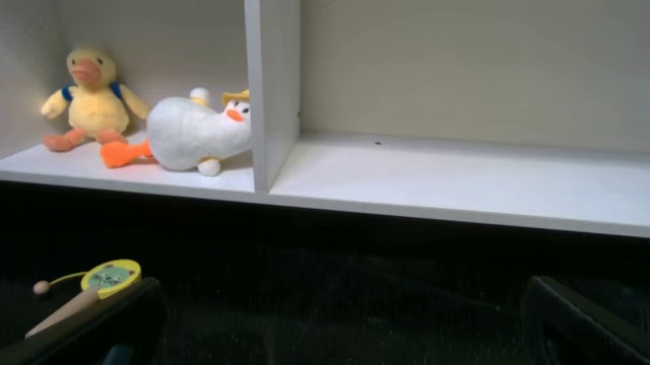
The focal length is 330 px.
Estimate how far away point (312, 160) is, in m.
0.40
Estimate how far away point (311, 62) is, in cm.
45.3
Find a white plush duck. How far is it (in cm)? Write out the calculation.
Position in the image: (197, 136)
Edges: (174, 170), (178, 97)
Apparent size = √((178 - 174)² + (170 - 97)²) = 73 px
Real size ≈ 7.5 cm
Distance = focal length · real size / apparent size = 330 · 7.5 / 73 = 33.9 cm
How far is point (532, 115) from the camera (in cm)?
45.9
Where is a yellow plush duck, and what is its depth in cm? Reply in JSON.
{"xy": [95, 96], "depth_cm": 40.7}
